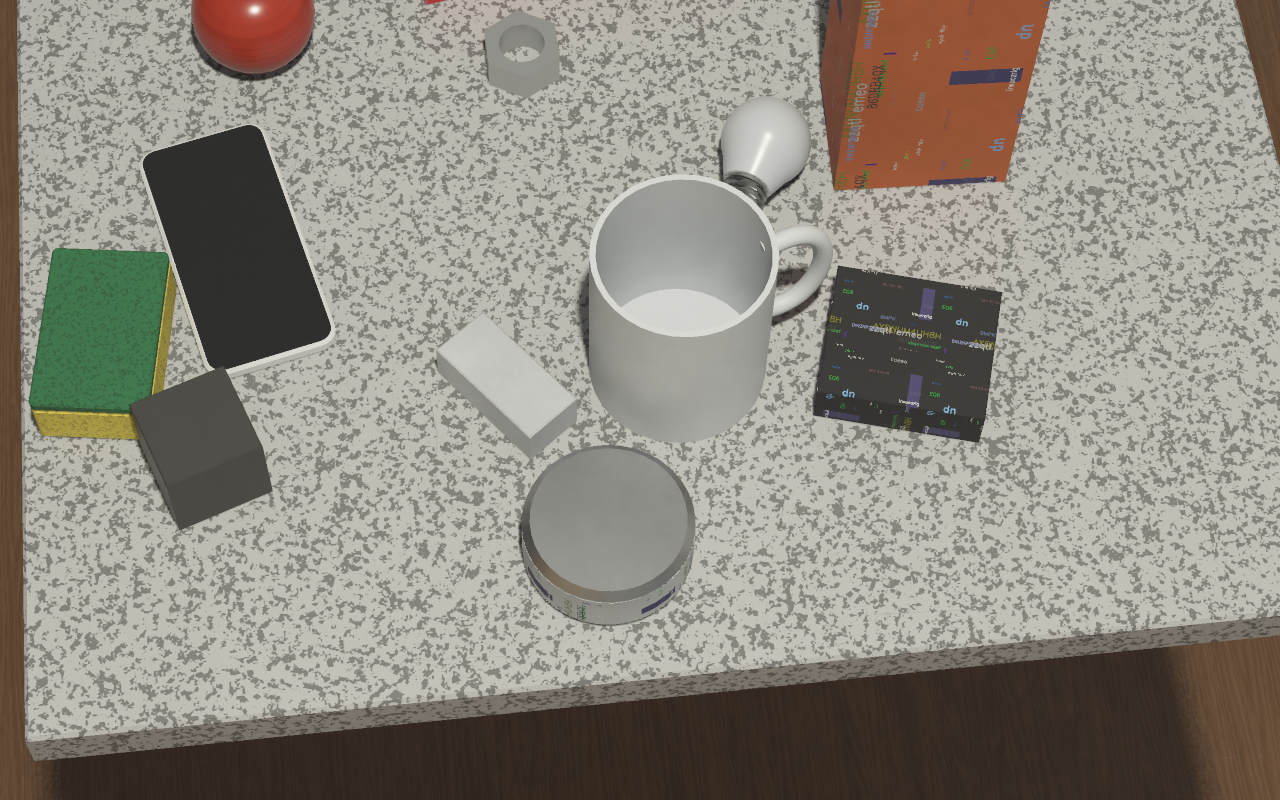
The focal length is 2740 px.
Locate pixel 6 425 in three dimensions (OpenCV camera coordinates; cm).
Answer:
(-54.7, 2.2, 236.3)

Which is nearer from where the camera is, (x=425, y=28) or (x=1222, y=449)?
(x=1222, y=449)

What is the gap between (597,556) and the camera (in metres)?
1.32

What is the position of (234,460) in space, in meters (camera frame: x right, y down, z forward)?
(-0.197, 0.029, 1.326)

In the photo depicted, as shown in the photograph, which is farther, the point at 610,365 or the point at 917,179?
the point at 917,179

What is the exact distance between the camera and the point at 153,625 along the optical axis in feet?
4.38

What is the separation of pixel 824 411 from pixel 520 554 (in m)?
0.17

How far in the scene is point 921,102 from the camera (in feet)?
4.57

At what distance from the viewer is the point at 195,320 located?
140.8cm

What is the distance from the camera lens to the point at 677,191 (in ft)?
4.41

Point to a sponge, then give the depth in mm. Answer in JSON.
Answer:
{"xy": [101, 340], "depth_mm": 1371}

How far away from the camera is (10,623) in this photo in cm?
227.7

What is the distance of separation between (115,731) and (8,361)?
1.14 meters

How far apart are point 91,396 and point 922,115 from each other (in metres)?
0.44

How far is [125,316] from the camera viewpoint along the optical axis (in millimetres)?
1378

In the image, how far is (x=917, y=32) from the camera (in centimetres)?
133.8

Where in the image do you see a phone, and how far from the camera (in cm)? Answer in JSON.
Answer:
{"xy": [237, 251], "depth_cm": 142.8}

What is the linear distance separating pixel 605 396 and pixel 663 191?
4.47 inches

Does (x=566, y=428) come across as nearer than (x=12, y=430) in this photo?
Yes
